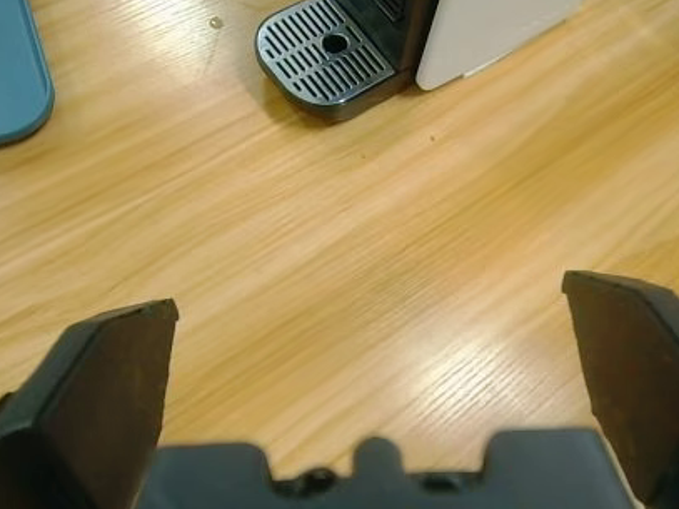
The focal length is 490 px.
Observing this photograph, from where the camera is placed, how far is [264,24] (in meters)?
0.374

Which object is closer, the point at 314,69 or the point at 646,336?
the point at 646,336

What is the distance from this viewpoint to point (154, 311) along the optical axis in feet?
0.372

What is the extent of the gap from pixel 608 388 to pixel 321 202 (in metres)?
0.271

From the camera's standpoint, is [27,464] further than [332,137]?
No

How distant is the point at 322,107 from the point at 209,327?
0.544 feet

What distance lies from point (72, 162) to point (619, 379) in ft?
1.138

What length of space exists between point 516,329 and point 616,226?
122 mm

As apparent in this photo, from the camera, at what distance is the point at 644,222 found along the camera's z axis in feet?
1.234

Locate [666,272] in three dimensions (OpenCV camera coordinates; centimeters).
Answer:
(24.3, 1.3, 36.0)

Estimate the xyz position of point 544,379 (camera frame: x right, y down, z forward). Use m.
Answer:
(0.137, 0.082, 0.315)

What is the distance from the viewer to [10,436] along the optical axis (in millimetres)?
70

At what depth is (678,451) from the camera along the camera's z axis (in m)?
0.073

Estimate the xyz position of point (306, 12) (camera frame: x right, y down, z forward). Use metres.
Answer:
(-0.023, -0.168, 0.383)

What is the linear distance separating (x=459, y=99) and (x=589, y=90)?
0.377 ft

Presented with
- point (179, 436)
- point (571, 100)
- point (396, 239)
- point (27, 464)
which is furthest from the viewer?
point (571, 100)

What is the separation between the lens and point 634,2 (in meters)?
0.474

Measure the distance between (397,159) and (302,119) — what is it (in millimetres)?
74

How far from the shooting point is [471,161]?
1.249 ft

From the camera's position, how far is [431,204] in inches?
14.23

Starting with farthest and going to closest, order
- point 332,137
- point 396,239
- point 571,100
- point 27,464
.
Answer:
point 571,100 → point 332,137 → point 396,239 → point 27,464

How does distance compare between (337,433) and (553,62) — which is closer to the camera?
(337,433)

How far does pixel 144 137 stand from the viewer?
35.7 cm
